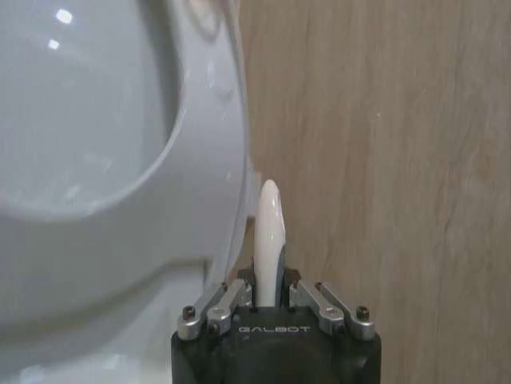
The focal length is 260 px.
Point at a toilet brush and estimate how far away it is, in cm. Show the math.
Position in the image: (270, 239)
Endpoints: (254, 242), (285, 244)
Size in the image = sqrt((285 - 254)^2 + (244 - 242)^2) = 31 px
Physical size: about 2.3 cm
Depth = focal length * physical size / size in the image = 260 * 2.3 / 31 = 19.3 cm
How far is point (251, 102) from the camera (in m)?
0.72
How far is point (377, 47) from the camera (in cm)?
49.4
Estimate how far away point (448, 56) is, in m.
0.41
